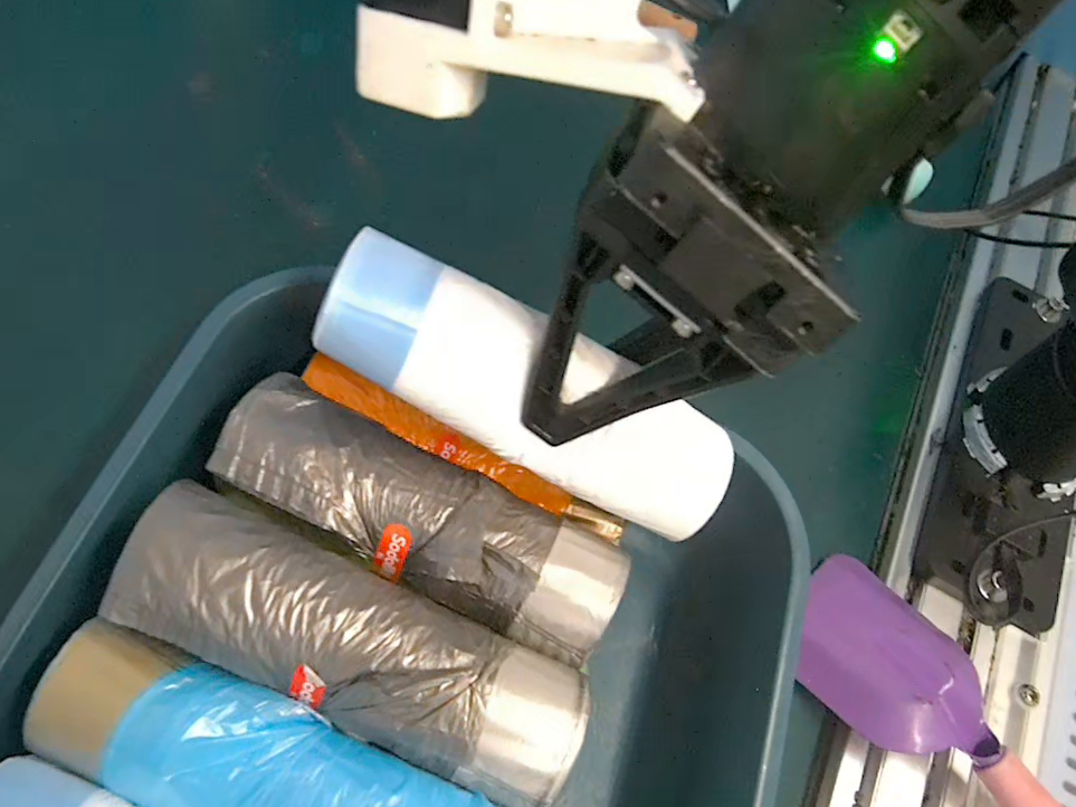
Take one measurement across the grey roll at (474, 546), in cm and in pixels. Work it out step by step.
True span ≈ 14.6 cm
Opposite edges: (230, 415), (610, 619)
Span in pixels = √((610 − 230)² + (619 − 415)²) = 431 px
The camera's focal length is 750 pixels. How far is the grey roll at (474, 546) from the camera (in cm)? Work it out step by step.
Depth = focal length × true span ÷ span in pixels = 750 × 14.6 ÷ 431 = 25.4 cm
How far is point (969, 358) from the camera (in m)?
0.434
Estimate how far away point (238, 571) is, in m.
0.229
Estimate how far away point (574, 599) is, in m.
0.259
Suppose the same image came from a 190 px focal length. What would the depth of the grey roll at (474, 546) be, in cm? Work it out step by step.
Depth = focal length × true span ÷ span in pixels = 190 × 14.6 ÷ 431 = 6.4 cm
